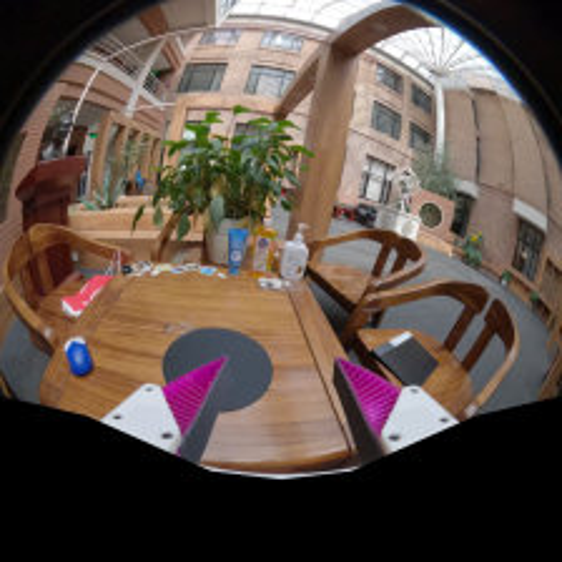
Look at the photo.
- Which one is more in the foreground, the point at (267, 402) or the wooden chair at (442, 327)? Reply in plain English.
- Looks like the point at (267, 402).
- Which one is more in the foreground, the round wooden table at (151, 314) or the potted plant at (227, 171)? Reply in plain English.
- Looks like the round wooden table.
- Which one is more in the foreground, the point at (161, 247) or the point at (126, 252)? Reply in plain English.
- Looks like the point at (126, 252).
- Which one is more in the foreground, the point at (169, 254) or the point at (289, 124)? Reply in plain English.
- Looks like the point at (289, 124).
